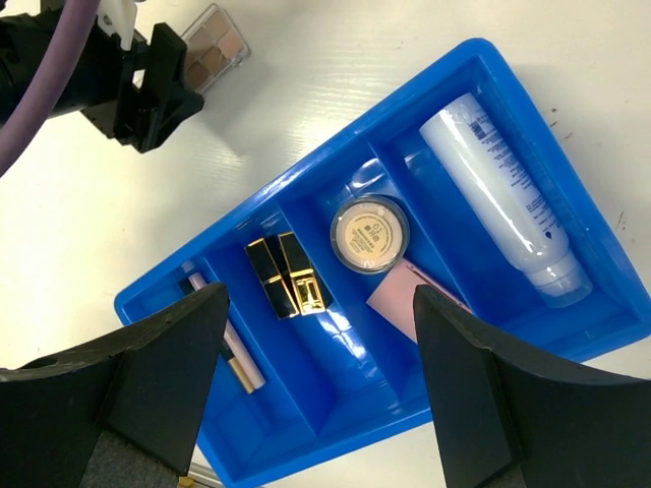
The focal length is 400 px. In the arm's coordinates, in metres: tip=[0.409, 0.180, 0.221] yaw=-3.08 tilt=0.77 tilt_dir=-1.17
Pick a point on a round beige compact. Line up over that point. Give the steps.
Round beige compact: pixel (369, 233)
Where the gripper would land: (396, 234)
Offset right in the picture ~ -0.021 m
Offset up in the picture ~ -0.001 m
Picture right, in the arm's axes = (cos(yaw), sin(yaw)) = (cos(-3.08), sin(-3.08)) = (-0.998, -0.062)
Picture up, in the arm's axes = (-sin(yaw), cos(yaw)) = (0.062, -0.998)
Move = offset right * picture right + offset up * picture up = -0.021 * (-0.998, -0.062) + (-0.001) * (0.062, -0.998) = (0.021, 0.002) m
Target = tip + move = (0.409, 0.180) + (0.021, 0.002) = (0.430, 0.182) m
Length of the move = sqrt(0.021**2 + 0.002**2) = 0.021 m
Lined up before the move (within 0.02 m)? 0.021 >= 0.02, so no
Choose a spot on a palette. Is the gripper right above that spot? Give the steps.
Palette: pixel (218, 48)
Where the gripper would land: (396, 234)
Offset right in the picture ~ -0.168 m
Offset up in the picture ~ 0.158 m
Picture right, in the arm's axes = (cos(yaw), sin(yaw)) = (cos(-3.08), sin(-3.08)) = (-0.998, -0.062)
Picture up, in the arm's axes = (-sin(yaw), cos(yaw)) = (0.062, -0.998)
Move = offset right * picture right + offset up * picture up = -0.168 * (-0.998, -0.062) + 0.158 * (0.062, -0.998) = (0.177, -0.147) m
Target = tip + move = (0.409, 0.180) + (0.177, -0.147) = (0.586, 0.033) m
Length of the move = sqrt(0.177**2 + (-0.147)**2) = 0.230 m
Lined up (within 0.02 m)? 0.230 >= 0.02, so no
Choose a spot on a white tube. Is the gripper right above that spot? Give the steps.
White tube: pixel (469, 146)
Where the gripper would land: (396, 234)
Offset right in the picture ~ 0.051 m
Offset up in the picture ~ 0.064 m
Picture right, in the arm's axes = (cos(yaw), sin(yaw)) = (cos(-3.08), sin(-3.08)) = (-0.998, -0.062)
Picture up, in the arm's axes = (-sin(yaw), cos(yaw)) = (0.062, -0.998)
Move = offset right * picture right + offset up * picture up = 0.051 * (-0.998, -0.062) + 0.064 * (0.062, -0.998) = (-0.047, -0.067) m
Target = tip + move = (0.409, 0.180) + (-0.047, -0.067) = (0.362, 0.113) m
Length of the move = sqrt((-0.047)**2 + (-0.067)**2) = 0.082 m
Lined up (within 0.02 m)? 0.082 >= 0.02, so no
